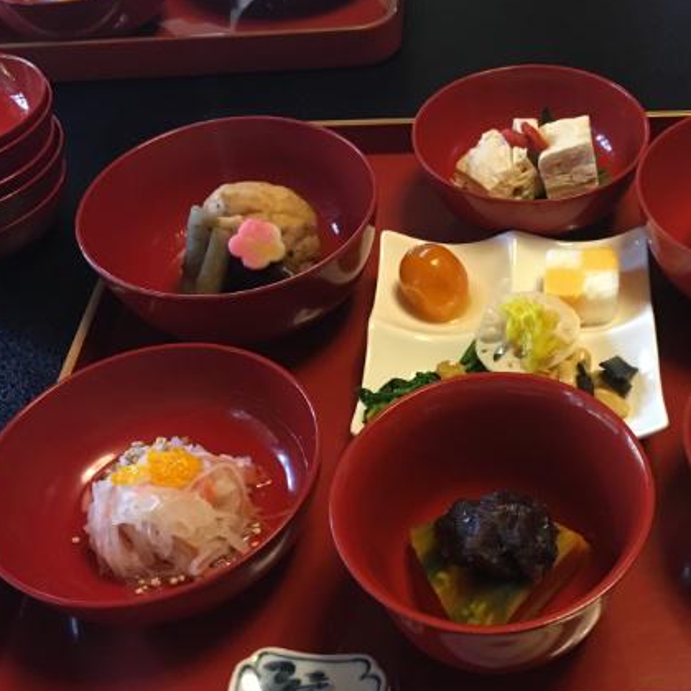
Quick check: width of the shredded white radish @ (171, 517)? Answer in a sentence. To fit around the shredded white radish @ (171, 517), the fingers should spread 60 millimeters.
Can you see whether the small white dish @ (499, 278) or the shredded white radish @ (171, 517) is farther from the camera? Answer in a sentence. Of the small white dish @ (499, 278) and the shredded white radish @ (171, 517), the more remote from the camera is the small white dish.
